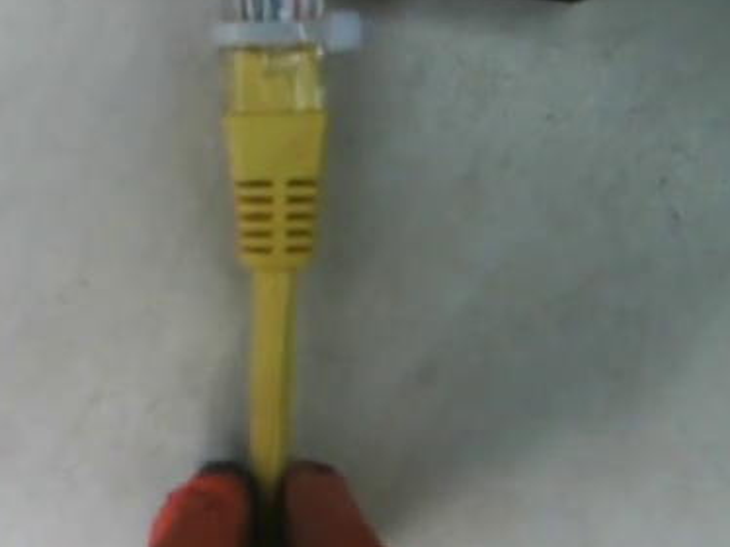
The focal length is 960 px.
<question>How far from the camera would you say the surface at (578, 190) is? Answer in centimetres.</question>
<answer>12.7 cm</answer>
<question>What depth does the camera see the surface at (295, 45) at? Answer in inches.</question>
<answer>3.7 in</answer>
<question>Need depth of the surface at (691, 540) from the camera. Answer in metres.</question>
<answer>0.134 m</answer>
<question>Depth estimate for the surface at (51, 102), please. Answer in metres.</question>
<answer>0.115 m</answer>
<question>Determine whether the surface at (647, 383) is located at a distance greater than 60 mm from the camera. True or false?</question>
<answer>true</answer>
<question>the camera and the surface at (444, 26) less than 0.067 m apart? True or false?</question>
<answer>false</answer>
